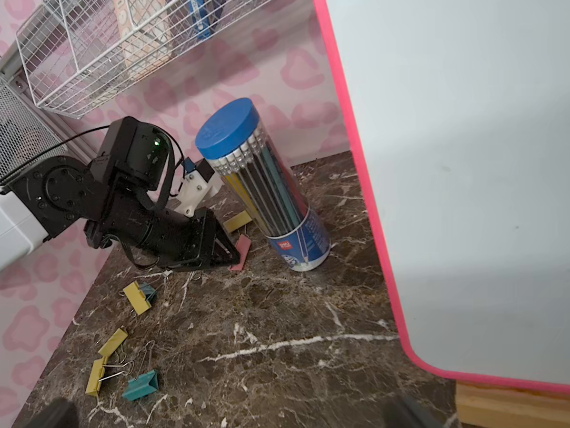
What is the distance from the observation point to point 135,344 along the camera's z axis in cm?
48.1

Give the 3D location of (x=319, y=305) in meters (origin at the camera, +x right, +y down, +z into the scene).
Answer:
(0.037, 0.100, 0.382)

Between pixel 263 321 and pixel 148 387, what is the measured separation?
183 millimetres

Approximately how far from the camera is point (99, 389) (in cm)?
44.6

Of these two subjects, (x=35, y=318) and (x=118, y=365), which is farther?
(x=35, y=318)

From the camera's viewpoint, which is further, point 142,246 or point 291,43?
point 291,43

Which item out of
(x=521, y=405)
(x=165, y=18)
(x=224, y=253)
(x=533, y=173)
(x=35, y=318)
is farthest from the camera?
(x=35, y=318)

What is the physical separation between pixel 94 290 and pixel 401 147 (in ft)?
2.277

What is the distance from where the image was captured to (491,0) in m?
0.157

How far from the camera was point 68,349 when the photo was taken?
1.821ft

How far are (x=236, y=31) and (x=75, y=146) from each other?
49.2 centimetres

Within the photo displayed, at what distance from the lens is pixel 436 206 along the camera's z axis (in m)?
0.197

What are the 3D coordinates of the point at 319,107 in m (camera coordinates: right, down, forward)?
(0.048, -0.153, 0.530)

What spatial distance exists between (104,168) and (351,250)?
0.295 metres

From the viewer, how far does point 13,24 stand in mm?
523

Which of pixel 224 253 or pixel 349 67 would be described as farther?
pixel 224 253

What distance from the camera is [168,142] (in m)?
0.356

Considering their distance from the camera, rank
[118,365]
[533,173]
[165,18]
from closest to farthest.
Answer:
[533,173] < [165,18] < [118,365]

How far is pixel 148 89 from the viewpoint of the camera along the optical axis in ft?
1.884

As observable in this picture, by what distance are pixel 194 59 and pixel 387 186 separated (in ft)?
1.435

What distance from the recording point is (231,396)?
1.162 feet

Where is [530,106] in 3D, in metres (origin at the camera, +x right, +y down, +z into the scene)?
(0.106, -0.044, 0.168)

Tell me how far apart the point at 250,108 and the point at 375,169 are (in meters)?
0.147
